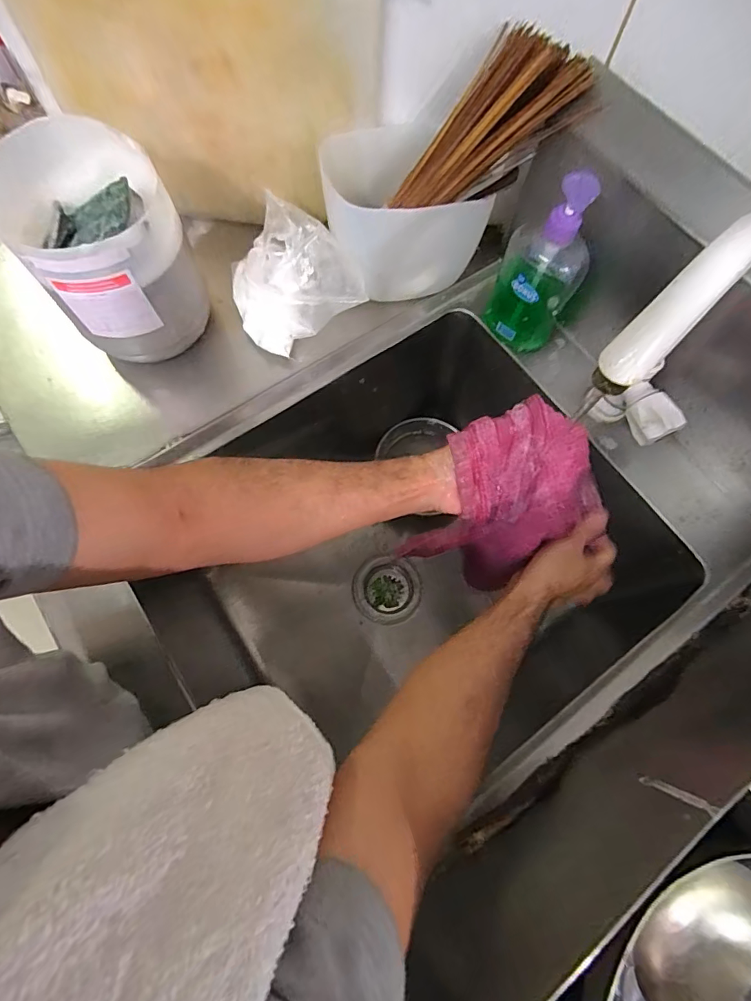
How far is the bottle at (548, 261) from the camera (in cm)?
48.8
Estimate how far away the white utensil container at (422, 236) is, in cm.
52.9
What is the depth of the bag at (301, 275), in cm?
53.8
